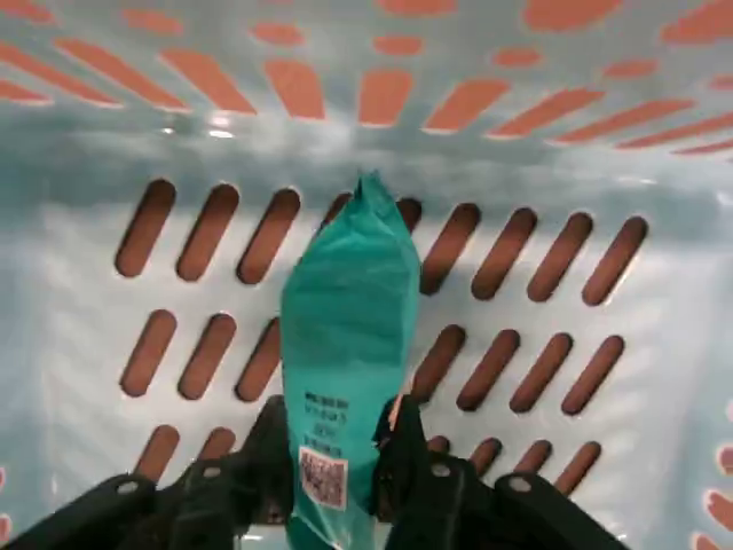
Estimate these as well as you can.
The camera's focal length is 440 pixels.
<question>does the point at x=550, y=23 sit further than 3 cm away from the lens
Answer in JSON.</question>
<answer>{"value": true}</answer>
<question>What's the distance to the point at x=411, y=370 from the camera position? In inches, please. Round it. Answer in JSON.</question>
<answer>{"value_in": 7}</answer>
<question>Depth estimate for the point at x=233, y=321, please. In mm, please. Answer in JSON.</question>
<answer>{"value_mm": 166}</answer>
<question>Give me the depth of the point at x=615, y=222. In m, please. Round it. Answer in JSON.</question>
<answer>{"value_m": 0.17}</answer>
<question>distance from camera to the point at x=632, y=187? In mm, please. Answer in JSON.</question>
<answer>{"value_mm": 163}</answer>
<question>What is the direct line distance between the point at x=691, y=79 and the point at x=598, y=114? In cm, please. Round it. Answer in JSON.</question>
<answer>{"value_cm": 3}</answer>
